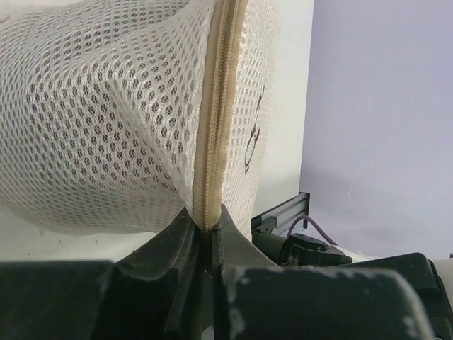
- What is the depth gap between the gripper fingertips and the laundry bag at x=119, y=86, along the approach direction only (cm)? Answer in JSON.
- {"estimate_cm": 2.1}
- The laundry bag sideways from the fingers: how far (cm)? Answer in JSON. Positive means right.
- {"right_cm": -3.4}
